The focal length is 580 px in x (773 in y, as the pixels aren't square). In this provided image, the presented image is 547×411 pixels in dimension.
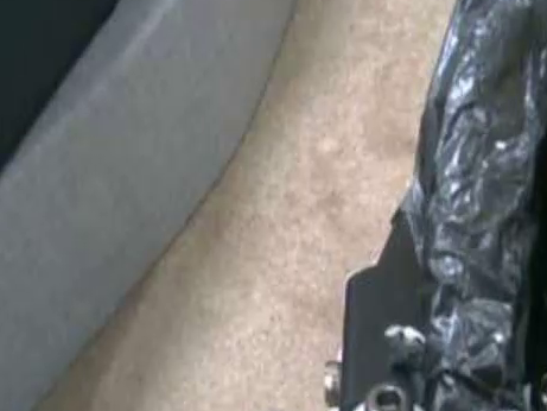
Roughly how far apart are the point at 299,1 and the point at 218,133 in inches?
8.96

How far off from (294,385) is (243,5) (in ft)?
1.011

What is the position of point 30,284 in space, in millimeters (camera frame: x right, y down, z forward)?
(-192, 49, 489)

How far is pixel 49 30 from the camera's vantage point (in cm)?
45.6

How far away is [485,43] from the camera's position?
117 millimetres

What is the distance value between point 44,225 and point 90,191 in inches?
1.67

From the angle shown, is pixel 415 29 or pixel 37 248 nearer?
pixel 37 248

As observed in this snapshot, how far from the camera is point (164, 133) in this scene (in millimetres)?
553

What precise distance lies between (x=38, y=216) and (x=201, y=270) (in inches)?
6.12

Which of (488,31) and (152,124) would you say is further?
(152,124)

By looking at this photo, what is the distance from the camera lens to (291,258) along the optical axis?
55.0 cm

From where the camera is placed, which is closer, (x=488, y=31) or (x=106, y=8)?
(x=488, y=31)

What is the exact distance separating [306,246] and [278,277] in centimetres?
3.6

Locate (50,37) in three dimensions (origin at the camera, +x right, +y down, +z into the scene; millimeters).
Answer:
(-161, -91, 458)

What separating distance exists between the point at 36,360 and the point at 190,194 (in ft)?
0.598

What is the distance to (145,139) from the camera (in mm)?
537

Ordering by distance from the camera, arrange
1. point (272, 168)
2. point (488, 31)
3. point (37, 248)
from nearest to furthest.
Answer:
point (488, 31), point (37, 248), point (272, 168)

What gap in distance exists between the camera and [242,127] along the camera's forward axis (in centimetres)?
65.3

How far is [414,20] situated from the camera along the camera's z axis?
0.685 metres

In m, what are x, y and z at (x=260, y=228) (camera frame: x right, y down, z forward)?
(-0.011, 0.018, 0.582)

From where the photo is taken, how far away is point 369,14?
2.346 ft

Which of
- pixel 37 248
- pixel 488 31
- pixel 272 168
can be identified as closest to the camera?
pixel 488 31

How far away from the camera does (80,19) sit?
0.481 m
